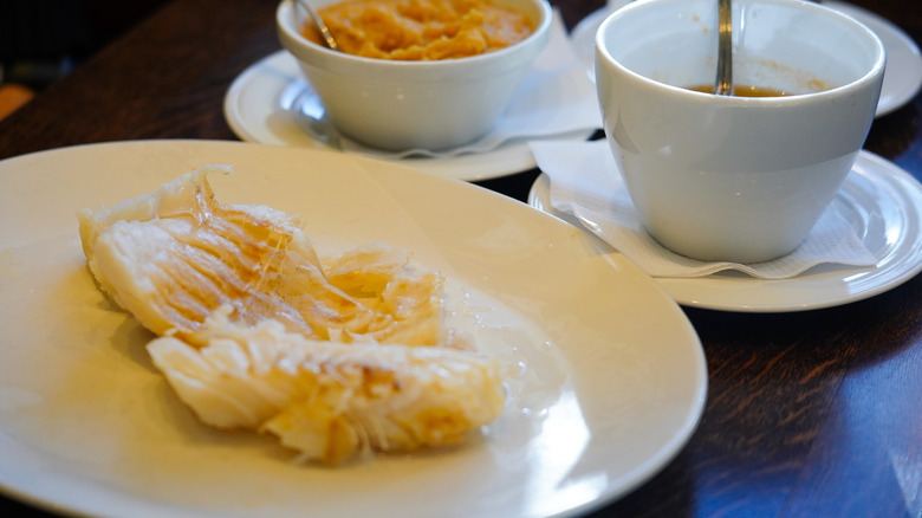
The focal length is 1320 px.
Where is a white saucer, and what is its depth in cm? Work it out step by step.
Position in the image: (281, 129)
Opposite edges: (228, 94), (583, 140)
Size in the image = sqrt((583 - 228)**2 + (140 - 94)**2) = 358 px
True size ~ 14.5 cm
Distance = focal length * true size / size in the image = 1320 * 14.5 / 358 = 53.5 cm
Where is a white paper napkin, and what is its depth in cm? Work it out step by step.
Position in the image: (627, 232)
Opposite edges: (534, 159), (875, 263)
Size in the image = sqrt((875 - 534)**2 + (263 - 159)**2) = 357 px
True size ~ 12.4 cm
Distance = focal length * true size / size in the image = 1320 * 12.4 / 357 = 45.8 cm
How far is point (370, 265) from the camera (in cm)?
41.6
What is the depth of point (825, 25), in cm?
45.8
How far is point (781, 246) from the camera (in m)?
0.435
